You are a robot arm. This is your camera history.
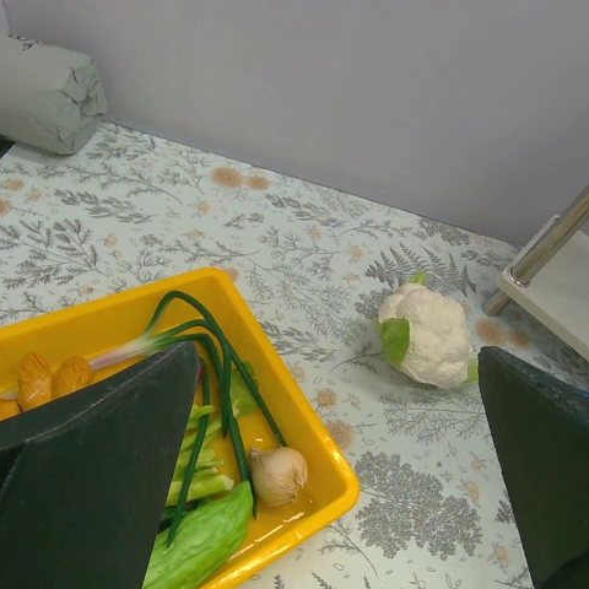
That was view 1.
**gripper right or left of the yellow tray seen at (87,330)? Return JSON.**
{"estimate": "right"}

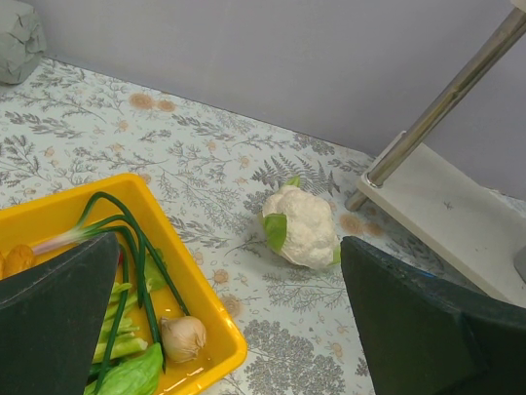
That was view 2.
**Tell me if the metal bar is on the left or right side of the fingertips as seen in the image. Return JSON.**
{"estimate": "right"}

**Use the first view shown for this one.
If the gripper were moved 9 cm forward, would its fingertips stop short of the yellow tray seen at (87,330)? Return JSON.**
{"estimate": true}

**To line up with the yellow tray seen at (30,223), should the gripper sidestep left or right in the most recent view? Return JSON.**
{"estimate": "left"}

